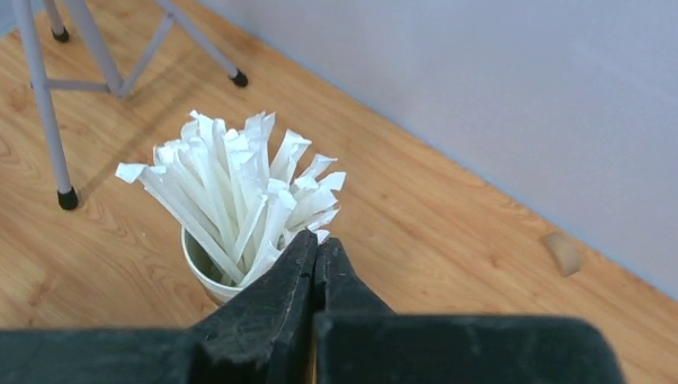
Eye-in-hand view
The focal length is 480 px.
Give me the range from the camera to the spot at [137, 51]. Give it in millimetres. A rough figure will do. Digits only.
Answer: 663
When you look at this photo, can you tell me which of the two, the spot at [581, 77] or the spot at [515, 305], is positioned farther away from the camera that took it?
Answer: spot at [515, 305]
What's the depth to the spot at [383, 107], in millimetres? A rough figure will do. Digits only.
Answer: 637
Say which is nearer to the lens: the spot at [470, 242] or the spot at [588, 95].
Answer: spot at [588, 95]
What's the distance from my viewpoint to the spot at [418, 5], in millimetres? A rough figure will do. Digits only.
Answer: 479
